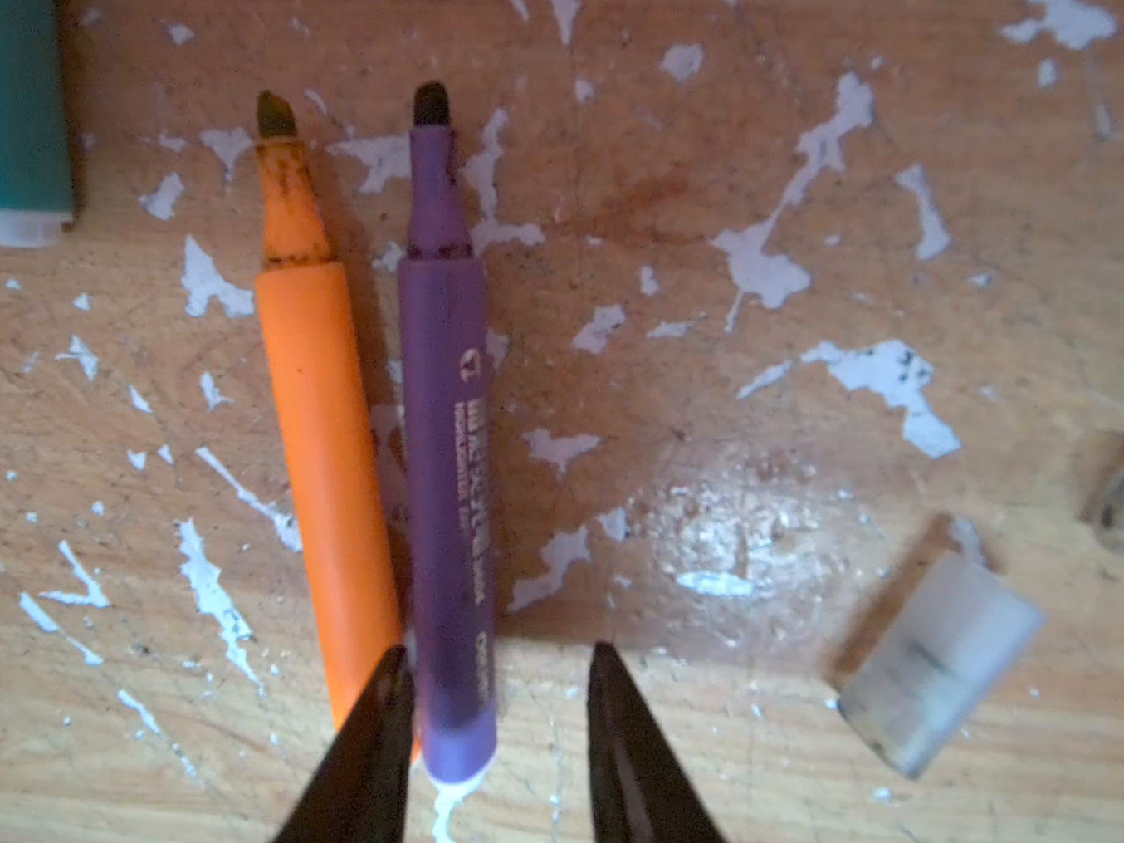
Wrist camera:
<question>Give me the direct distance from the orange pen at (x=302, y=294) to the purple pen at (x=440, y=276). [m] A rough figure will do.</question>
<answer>Straight line: 0.02 meters.</answer>
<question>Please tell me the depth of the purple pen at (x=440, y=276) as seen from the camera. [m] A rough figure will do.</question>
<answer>Somewhere near 0.09 meters.</answer>
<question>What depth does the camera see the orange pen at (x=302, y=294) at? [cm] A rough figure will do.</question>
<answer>9 centimeters, roughly.</answer>
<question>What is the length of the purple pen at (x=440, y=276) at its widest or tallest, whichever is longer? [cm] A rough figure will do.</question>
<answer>I make the purple pen at (x=440, y=276) about 12 centimeters.</answer>
